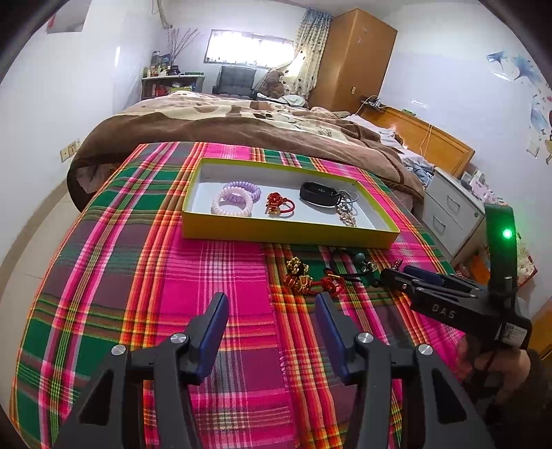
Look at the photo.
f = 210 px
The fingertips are forty-eight millimetres off the tabletop.
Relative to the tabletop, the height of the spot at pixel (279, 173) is seventeen millimetres.
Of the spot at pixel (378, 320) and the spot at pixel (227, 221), the spot at pixel (378, 320) is lower.
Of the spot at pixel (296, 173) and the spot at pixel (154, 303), the spot at pixel (154, 303) is lower.
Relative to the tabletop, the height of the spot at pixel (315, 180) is seventeen millimetres.
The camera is one hundred fifty-nine millimetres above the tabletop.
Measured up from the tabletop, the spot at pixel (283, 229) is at twenty-two millimetres.
